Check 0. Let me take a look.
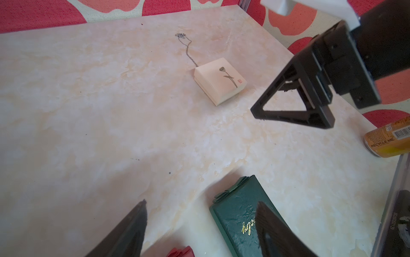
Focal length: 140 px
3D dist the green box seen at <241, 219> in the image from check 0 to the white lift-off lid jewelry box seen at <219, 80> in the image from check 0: 24.1 cm
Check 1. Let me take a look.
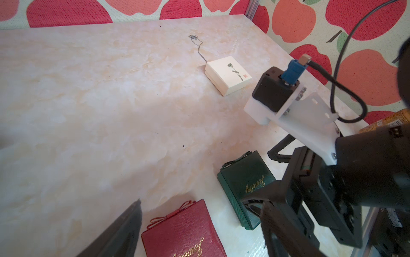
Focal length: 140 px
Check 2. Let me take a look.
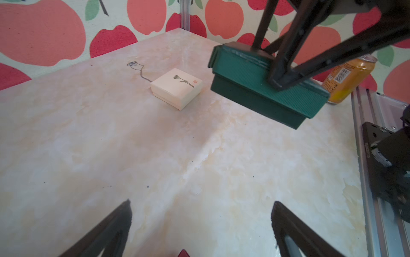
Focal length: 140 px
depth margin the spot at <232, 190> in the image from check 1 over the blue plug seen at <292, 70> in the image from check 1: 10.2 cm
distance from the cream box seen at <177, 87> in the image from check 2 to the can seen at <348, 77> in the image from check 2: 41.3 cm
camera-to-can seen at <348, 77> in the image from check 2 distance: 34.8 cm
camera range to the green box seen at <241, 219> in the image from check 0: 19.3 cm
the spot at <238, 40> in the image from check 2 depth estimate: 63.1 cm
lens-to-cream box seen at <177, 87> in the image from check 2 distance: 32.8 cm
